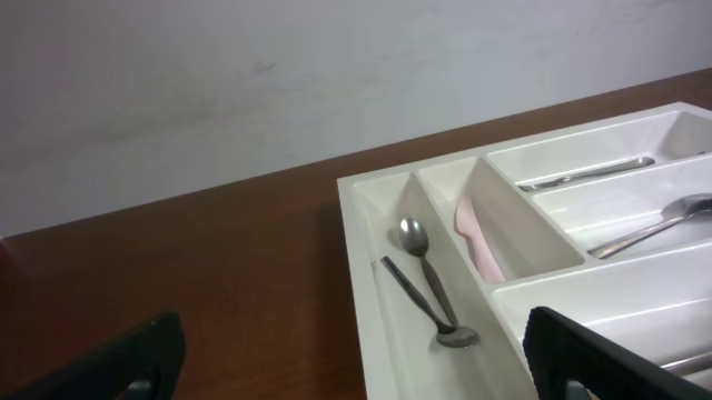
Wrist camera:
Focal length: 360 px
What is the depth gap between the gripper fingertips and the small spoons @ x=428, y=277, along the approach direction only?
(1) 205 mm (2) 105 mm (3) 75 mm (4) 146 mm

1

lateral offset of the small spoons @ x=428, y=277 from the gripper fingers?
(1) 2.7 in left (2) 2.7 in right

2

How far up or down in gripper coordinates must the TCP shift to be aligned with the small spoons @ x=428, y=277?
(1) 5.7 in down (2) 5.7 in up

1

